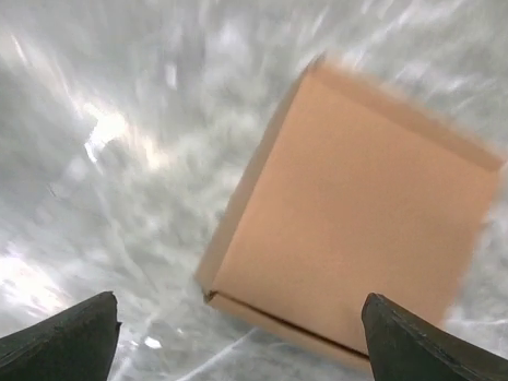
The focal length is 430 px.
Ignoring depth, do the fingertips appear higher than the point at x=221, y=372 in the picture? yes
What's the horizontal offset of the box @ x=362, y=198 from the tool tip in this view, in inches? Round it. 2 inches right
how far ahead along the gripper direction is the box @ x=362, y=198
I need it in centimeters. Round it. 5 centimeters
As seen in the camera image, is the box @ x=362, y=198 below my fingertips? no
